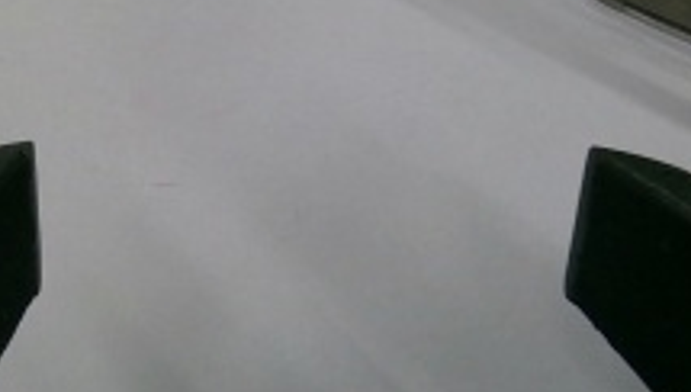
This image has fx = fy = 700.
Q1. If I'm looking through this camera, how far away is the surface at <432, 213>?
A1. 164 mm

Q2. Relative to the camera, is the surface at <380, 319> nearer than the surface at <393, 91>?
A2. yes

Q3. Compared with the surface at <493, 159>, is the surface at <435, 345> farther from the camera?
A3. no

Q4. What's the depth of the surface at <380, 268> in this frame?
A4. 155 mm

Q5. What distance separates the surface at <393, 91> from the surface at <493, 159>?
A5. 32 mm

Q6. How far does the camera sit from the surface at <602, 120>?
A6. 182 mm

